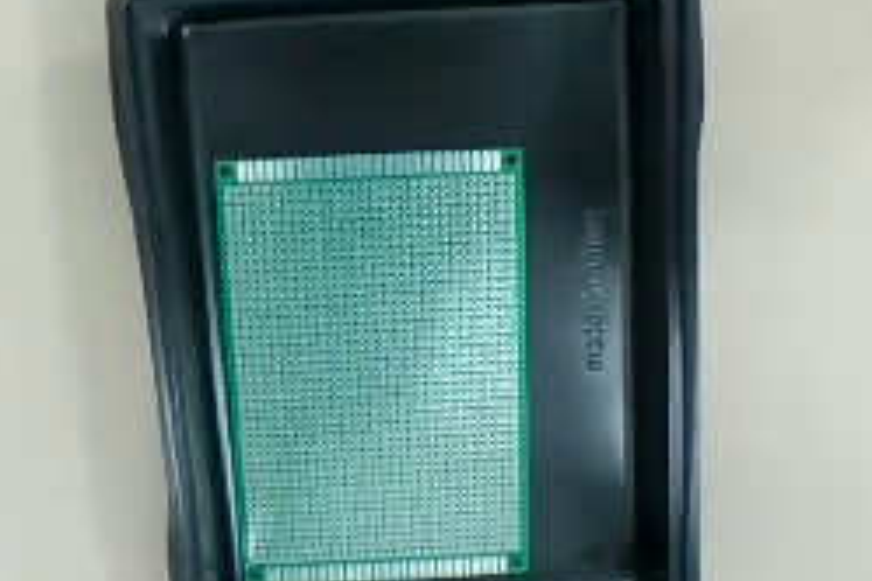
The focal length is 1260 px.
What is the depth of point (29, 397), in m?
0.33
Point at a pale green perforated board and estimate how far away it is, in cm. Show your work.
Pixel: (372, 271)
Endpoints: (368, 154), (388, 577)
Size in the image = √((388 - 368)² + (577 - 154)²) = 423 px
Physical size ≈ 11.7 cm
Distance from the camera = focal length · physical size / size in the image = 1260 · 11.7 / 423 = 34.9 cm
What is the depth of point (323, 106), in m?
0.31
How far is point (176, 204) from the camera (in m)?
0.30
